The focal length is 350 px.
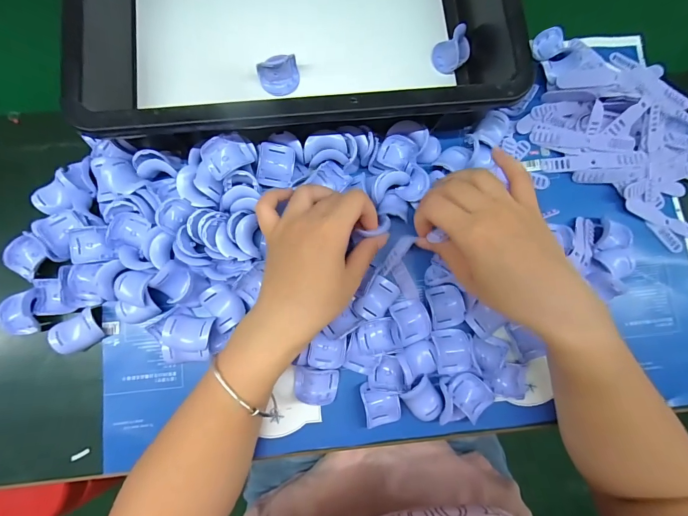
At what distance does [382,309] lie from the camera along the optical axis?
310 mm

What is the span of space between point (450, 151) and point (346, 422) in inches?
10.66

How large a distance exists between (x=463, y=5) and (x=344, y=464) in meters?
0.493

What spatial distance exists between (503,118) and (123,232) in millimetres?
362

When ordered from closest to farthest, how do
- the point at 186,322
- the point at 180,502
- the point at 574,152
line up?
the point at 180,502, the point at 186,322, the point at 574,152

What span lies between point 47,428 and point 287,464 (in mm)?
236

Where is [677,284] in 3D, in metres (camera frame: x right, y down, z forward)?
(0.319, 0.025, 0.332)

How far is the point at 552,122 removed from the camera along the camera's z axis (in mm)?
338

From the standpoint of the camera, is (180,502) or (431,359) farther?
(431,359)

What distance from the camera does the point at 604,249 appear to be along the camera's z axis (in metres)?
0.326

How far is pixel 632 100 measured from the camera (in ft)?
1.029

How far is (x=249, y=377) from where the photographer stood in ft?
0.791

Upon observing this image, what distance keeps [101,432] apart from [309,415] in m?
0.179

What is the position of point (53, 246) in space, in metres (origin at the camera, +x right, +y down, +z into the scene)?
(-0.247, -0.009, 0.296)

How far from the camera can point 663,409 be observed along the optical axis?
26.9 cm

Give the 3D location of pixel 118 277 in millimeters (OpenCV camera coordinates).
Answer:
(-191, 17, 294)

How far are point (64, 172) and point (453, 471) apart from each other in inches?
18.92

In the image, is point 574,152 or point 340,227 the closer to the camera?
point 340,227

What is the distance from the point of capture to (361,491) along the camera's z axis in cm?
34.5

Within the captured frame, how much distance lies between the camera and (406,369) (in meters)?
0.290

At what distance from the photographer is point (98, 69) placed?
0.275 m

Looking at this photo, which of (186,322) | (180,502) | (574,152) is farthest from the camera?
(574,152)
